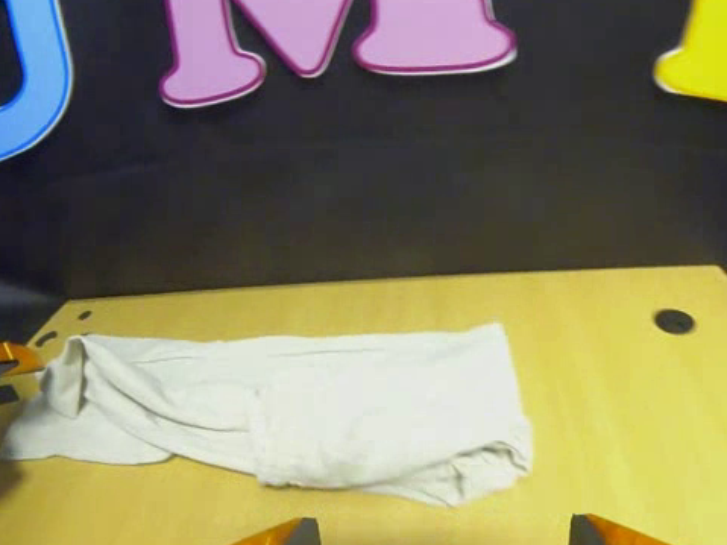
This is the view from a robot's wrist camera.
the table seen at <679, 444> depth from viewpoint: 14 inches.
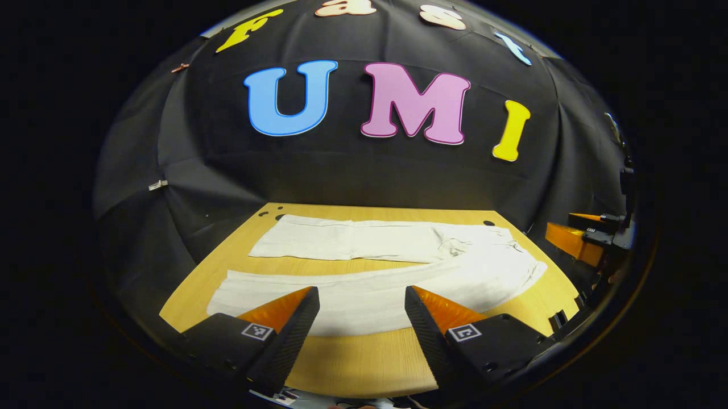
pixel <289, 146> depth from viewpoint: 21 inches.
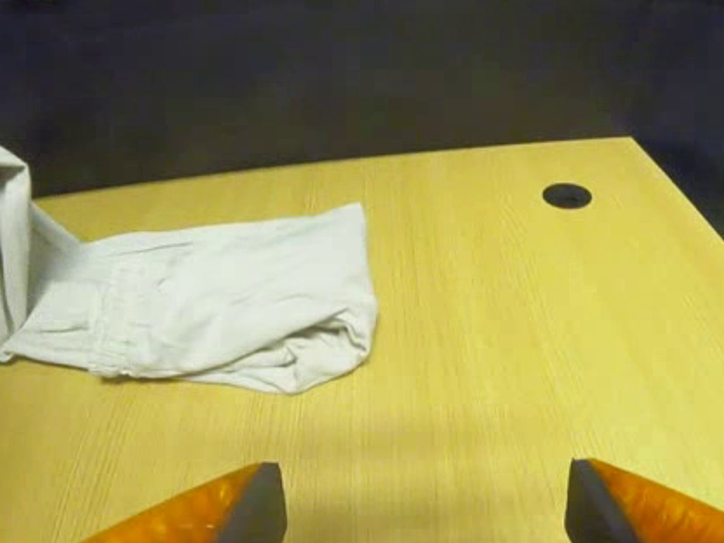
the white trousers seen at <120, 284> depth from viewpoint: 20 inches.
